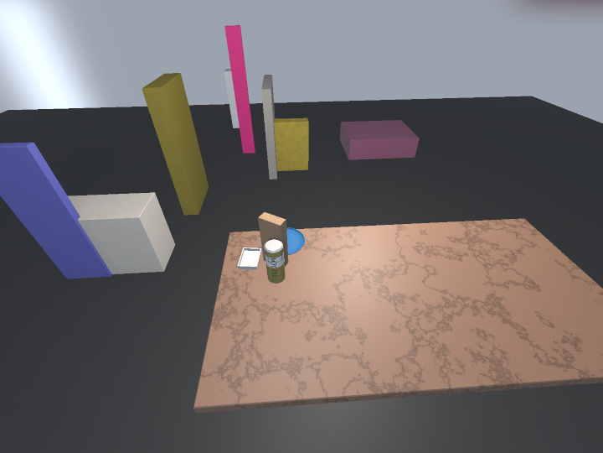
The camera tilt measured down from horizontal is 39°.
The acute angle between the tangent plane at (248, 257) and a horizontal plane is 0°.
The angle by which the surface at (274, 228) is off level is 89°.
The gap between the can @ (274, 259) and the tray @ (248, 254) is 1.7 inches.
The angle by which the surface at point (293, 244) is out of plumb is 89°.
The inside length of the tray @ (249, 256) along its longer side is 3.0 inches.
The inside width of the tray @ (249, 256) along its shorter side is 2.2 inches.
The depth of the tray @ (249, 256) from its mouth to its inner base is 0.4 inches.
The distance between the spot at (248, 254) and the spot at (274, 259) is 7.4 inches.
